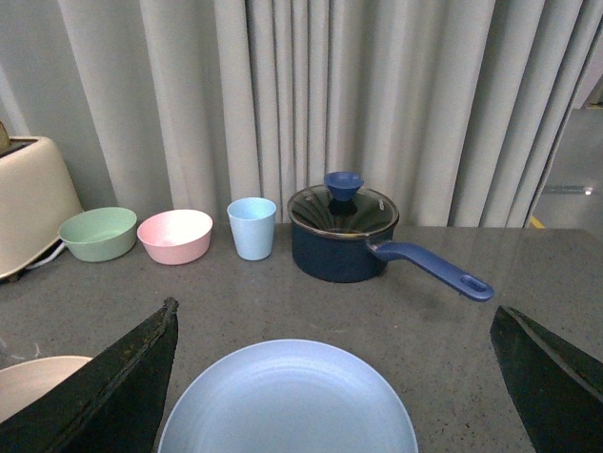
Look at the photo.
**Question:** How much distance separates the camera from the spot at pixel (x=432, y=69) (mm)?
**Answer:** I'd estimate 608 mm.

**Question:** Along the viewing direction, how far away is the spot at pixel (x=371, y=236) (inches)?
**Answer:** The depth is 20.4 in.

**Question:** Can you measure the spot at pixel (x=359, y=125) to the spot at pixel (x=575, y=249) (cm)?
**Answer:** Around 43.0 cm.

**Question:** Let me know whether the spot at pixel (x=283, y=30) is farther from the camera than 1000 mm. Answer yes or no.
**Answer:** no

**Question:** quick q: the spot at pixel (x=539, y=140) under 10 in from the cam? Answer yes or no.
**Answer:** no

